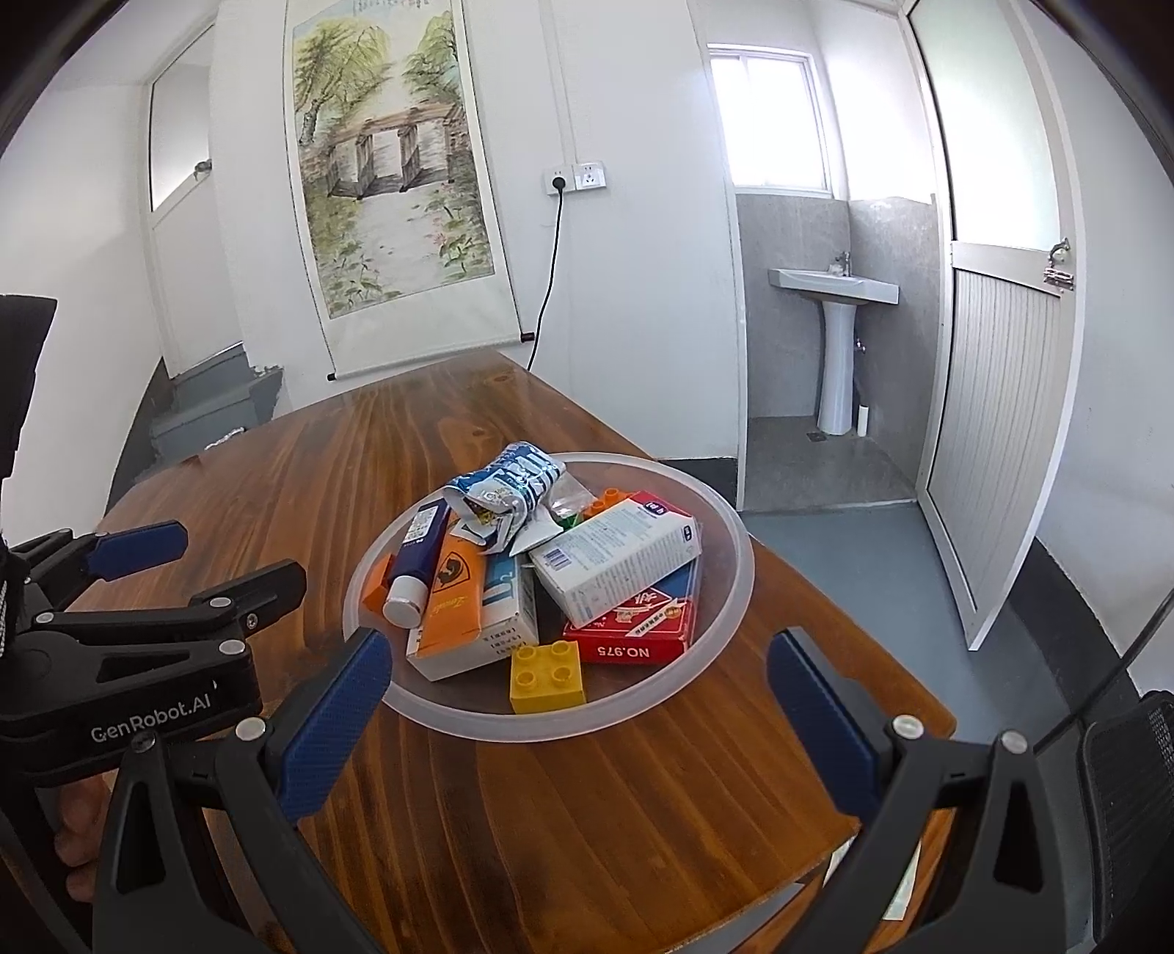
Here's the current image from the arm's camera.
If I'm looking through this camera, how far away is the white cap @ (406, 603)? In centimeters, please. about 20.8 centimeters
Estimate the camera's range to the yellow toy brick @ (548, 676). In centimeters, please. about 18.6 centimeters
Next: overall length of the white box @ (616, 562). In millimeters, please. about 78 millimeters
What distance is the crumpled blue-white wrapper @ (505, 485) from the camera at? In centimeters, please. about 23.2 centimeters
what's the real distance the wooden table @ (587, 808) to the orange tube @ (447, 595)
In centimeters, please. about 11.5 centimeters
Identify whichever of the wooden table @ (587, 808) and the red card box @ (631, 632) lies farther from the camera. the red card box
